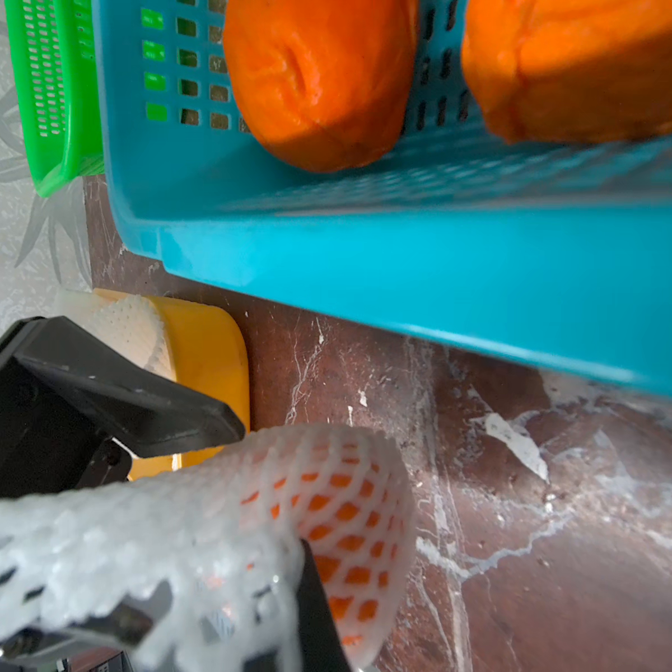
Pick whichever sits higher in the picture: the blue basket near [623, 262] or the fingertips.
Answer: The blue basket near [623, 262] is higher in the picture.
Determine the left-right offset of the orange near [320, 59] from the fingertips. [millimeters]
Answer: Just about 11mm right.
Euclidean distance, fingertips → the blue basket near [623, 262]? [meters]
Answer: It measures 0.09m.
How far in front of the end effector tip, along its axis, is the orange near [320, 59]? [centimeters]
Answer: Roughly 8cm ahead of the tips.
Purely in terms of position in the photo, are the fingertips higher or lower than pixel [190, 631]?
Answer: The fingertips are higher in the photo.
